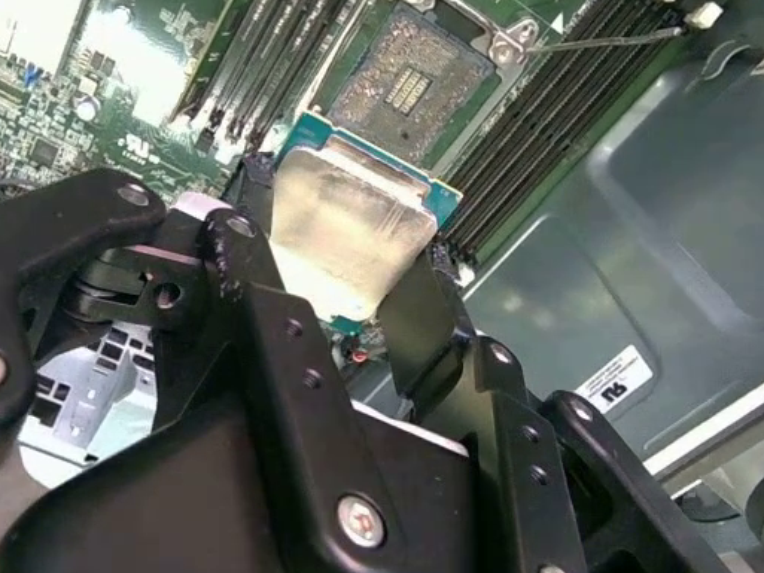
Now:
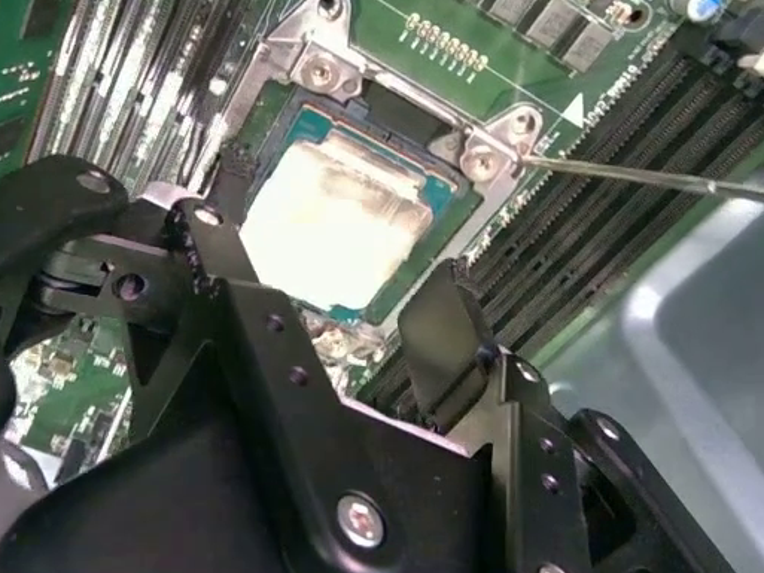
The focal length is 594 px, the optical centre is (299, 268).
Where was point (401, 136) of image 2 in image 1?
[454, 36]
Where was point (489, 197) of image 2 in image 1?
[505, 78]
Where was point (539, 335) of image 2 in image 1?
[534, 180]
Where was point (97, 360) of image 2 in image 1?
hidden
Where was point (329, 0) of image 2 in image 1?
out of view
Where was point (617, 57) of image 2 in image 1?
out of view
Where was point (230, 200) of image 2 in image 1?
[350, 73]
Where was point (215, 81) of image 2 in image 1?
out of view
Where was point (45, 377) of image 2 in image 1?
hidden
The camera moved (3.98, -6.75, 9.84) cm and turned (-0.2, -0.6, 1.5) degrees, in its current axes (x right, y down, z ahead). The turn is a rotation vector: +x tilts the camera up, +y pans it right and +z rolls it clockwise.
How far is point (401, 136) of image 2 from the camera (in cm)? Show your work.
Match in image 1: (454, 36)
Lens distortion: small
Corrected for the turn = (454, 36) rotated by (0.2, 0.6, -1.5) degrees = (455, 29)
Disparity in y = 29 - 136 = -107 px
Pixels from centre = 29 - 268 = -239 px
Depth = (focal length * move down - pixels from centre * move ahead) / disparity = (594 * (-6.75) - (-239) * 9.84) / (-107) = (-4009.5 - (-2351.76)) / (-107) = -1657.74 / (-107) = 15.5 cm
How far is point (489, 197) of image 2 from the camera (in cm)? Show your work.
Match in image 1: (505, 78)
Lens distortion: small
Corrected for the turn = (505, 78) rotated by (0.2, 0.6, -1.5) degrees = (507, 70)
Disparity in y = 70 - 197 = -127 px
Pixels from centre = 70 - 268 = -198 px
Depth = (focal length * move down - pixels from centre * move ahead) / disparity = (594 * (-6.75) - (-198) * 9.84) / (-127) = (-4009.5 - (-1948.32)) / (-127) = -2061.18 / (-127) = 16.2 cm
